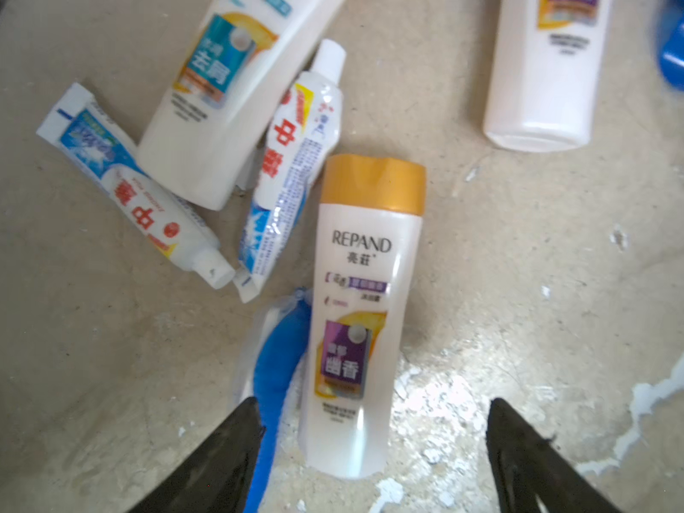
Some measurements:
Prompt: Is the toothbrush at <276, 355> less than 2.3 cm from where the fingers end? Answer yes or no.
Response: no

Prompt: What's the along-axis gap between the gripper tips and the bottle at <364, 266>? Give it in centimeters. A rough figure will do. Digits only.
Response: 3

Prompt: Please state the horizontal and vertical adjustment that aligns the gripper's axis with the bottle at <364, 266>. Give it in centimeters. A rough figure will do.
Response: left 0; up 3

